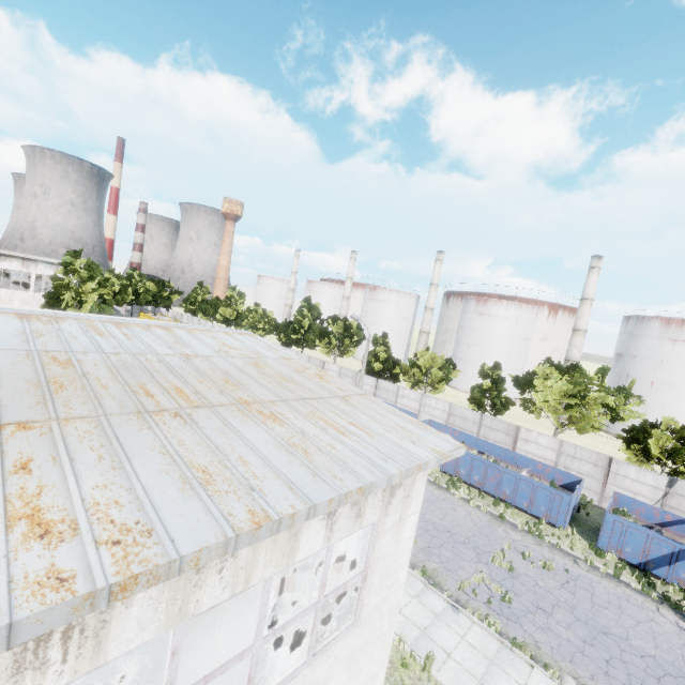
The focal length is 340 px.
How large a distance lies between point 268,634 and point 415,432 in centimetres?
401

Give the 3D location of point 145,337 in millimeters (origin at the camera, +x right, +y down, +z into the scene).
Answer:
(-4928, -120, 8547)

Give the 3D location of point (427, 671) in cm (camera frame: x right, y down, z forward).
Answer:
(260, 1007, 1048)

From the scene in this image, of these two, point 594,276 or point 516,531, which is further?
point 594,276

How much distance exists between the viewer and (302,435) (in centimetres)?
556

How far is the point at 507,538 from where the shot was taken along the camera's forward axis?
17266 millimetres

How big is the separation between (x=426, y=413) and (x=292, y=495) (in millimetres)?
31811

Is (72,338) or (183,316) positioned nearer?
(72,338)

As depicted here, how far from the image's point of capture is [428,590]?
45.2 feet

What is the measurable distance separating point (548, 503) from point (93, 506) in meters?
24.2

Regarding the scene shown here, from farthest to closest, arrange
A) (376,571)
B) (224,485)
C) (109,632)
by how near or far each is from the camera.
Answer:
(376,571), (224,485), (109,632)

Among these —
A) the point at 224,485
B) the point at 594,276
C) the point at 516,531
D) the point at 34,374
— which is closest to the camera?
the point at 224,485

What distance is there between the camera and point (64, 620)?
90.7 inches

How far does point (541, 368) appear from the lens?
29547 mm

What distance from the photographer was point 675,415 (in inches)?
1703

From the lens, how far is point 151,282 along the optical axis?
7869cm

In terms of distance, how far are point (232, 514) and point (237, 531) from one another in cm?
24

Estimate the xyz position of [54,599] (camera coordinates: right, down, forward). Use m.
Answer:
(-1.92, 1.71, 2.28)

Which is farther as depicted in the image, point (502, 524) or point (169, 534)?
point (502, 524)

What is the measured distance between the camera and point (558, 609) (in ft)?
46.0

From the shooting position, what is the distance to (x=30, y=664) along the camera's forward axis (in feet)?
8.42

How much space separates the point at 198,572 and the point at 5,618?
1.62 m

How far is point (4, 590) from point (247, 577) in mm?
2309
